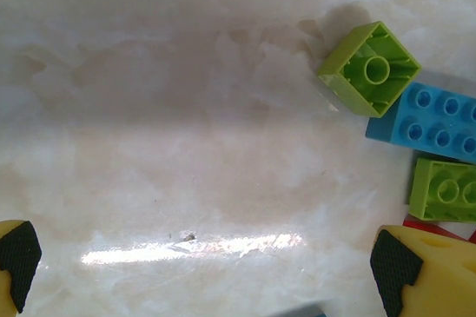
**Question:** Please say distance from gripper finger tip until the upturned green brick @ (369, 69). Report lengths in centimeters. Leave out the unit.
**Answer:** 12.0

**Question:** Please say distance from gripper finger tip until the blue brick @ (441, 122). Report lengths in centimeters. Leave out the unit.
**Answer:** 14.2

